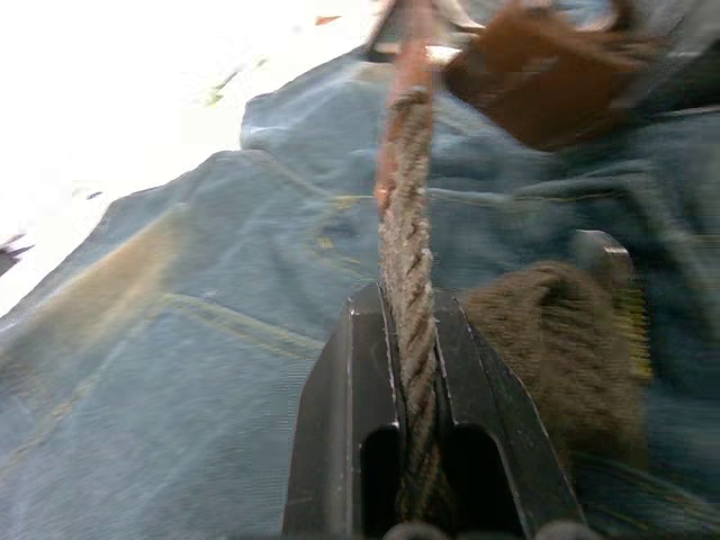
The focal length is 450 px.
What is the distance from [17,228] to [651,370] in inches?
27.68

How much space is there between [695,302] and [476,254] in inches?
2.53

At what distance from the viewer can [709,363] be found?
96 millimetres

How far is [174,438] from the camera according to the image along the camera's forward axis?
0.160 metres

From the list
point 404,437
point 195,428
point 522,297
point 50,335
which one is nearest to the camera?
point 404,437

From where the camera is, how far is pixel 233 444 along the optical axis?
0.146m

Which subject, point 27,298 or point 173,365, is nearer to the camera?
point 173,365

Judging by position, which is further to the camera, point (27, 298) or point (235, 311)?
point (27, 298)

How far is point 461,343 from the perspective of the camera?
0.236 feet

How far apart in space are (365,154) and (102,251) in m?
0.220

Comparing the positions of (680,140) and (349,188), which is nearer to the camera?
(680,140)

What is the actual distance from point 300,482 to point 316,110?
286mm

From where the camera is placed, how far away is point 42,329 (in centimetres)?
23.4

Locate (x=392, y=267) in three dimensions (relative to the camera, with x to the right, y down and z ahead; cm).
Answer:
(0.5, 0.0, 7.6)

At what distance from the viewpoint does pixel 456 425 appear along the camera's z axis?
2.34 inches

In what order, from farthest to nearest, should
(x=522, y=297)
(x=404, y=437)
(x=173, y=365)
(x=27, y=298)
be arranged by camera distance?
(x=27, y=298), (x=173, y=365), (x=522, y=297), (x=404, y=437)

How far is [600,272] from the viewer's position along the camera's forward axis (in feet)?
0.377

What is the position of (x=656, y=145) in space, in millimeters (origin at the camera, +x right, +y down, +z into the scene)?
(91, -38, 134)

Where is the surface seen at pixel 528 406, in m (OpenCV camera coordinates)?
(0.025, 0.020, 0.065)

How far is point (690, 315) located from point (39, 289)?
1.322 ft

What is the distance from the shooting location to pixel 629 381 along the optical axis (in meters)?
0.099

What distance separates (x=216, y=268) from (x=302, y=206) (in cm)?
5.6

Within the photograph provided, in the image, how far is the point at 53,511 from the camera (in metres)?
0.158
